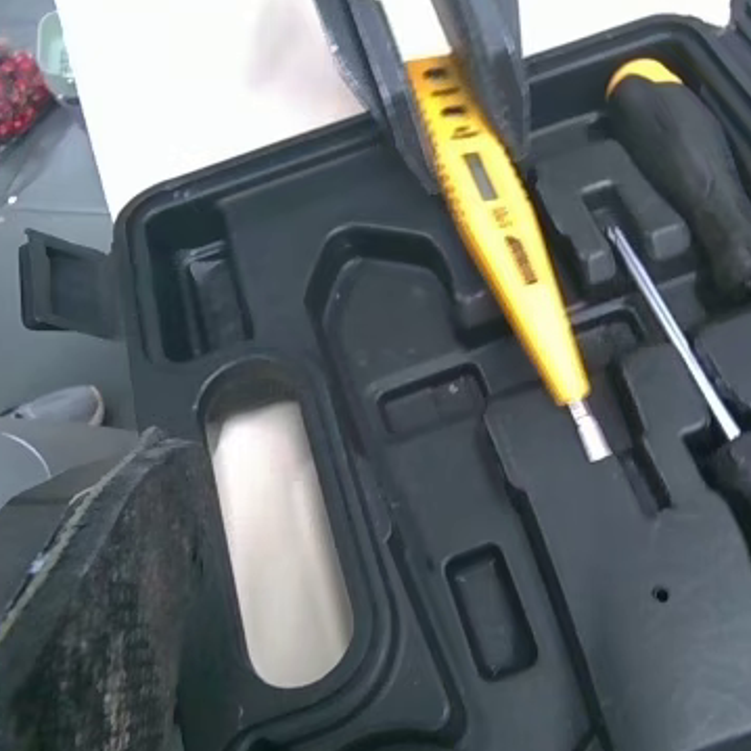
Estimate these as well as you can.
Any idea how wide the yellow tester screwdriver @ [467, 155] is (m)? 0.018
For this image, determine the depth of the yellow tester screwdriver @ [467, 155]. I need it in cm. 22.6
